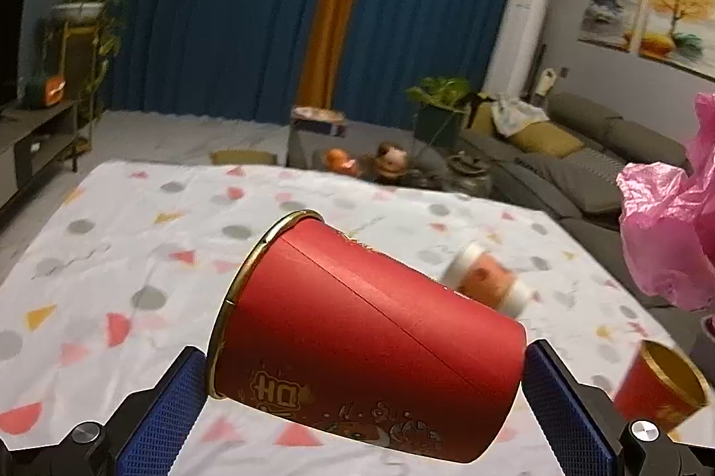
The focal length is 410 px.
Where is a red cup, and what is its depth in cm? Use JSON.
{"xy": [371, 342], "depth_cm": 10.2}
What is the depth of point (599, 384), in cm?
33.3
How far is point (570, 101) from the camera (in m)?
2.647
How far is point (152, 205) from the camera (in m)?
0.432
